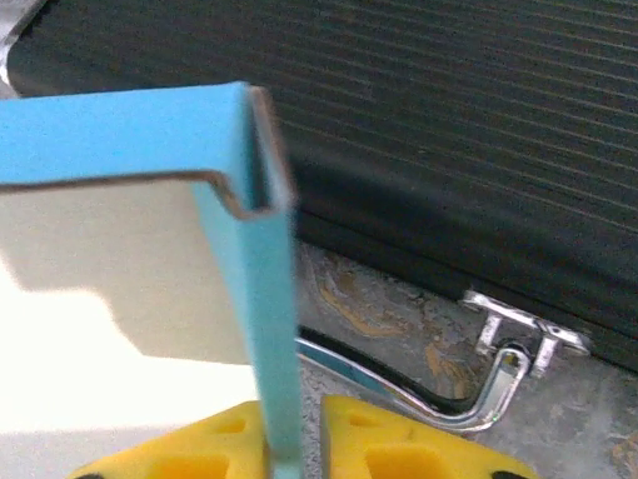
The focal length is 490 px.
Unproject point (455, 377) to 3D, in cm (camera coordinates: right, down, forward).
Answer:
(4.5, 4.6, 16.5)

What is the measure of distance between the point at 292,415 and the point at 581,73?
11.4cm

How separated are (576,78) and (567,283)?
53 millimetres

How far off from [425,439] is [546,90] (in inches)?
3.78

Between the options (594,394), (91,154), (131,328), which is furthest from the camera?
(594,394)

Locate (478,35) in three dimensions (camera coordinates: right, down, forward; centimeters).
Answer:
(4.4, -5.6, 13.6)

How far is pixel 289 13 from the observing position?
0.150 metres

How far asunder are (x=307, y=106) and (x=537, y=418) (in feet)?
0.393

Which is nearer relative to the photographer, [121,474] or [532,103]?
[121,474]

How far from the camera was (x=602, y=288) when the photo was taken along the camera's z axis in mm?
112

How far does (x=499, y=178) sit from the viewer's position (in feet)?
0.393

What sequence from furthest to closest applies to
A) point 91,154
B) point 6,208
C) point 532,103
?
point 532,103 > point 6,208 > point 91,154

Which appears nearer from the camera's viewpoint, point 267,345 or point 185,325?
point 267,345

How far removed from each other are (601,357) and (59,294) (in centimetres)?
14.2

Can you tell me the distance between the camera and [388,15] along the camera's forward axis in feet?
0.471

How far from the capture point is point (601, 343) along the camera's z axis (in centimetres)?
13.2

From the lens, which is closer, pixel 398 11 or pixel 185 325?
pixel 185 325

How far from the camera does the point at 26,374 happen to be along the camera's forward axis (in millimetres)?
110

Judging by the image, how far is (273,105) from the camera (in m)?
0.138

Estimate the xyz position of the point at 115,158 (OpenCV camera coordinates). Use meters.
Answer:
(-0.024, -0.009, 0.056)

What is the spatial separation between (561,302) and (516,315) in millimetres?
16

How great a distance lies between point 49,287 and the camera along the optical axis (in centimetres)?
9.4

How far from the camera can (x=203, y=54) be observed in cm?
14.9
